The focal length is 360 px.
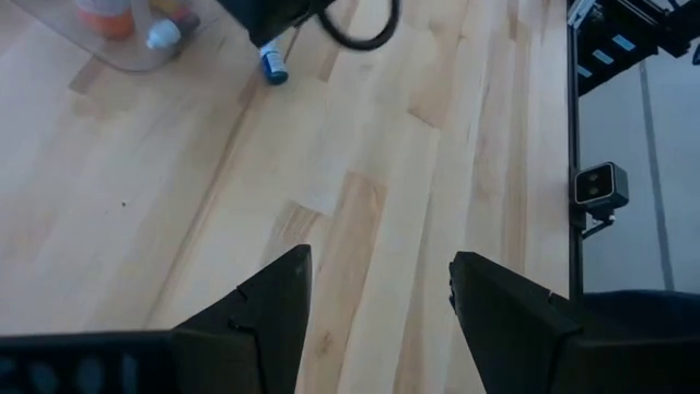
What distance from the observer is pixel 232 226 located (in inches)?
10.76

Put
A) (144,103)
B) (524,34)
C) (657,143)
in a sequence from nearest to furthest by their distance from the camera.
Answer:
(144,103)
(524,34)
(657,143)

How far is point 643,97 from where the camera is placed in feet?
7.52

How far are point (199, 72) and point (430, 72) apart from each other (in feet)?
0.82

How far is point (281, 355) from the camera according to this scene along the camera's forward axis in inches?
2.92

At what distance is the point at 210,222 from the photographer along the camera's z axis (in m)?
0.27

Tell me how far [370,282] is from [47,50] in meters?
0.31

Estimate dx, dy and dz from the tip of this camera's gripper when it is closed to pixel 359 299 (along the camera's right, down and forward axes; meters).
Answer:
(-0.005, 0.063, 0.184)

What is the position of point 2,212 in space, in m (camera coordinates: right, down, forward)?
(-0.223, 0.008, 0.223)

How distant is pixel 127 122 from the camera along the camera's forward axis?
10.54 inches

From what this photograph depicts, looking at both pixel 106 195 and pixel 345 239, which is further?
pixel 345 239

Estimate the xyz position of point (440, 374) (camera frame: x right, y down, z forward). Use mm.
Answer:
(74, 148, 300)

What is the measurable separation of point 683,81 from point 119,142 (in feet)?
10.02

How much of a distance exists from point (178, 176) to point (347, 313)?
0.17 metres

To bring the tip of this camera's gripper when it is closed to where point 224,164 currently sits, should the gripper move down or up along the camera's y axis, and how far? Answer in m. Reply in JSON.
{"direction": "up", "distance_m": 0.048}

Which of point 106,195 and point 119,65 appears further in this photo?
point 119,65

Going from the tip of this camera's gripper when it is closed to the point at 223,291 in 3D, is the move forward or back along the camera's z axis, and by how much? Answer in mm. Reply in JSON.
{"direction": "forward", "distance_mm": 147}

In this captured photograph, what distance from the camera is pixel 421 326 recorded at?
0.31m

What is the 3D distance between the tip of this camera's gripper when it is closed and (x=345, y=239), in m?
0.20

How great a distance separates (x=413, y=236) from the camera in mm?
332

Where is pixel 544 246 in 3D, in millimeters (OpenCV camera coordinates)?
(213, 51, 393)

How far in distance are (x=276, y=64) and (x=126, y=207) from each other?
0.17m

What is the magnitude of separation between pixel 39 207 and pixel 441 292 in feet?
1.03

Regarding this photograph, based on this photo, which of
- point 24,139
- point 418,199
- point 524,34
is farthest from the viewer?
point 524,34

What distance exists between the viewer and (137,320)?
23.2cm

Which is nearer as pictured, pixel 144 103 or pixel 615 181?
pixel 144 103

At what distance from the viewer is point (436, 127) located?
1.267ft
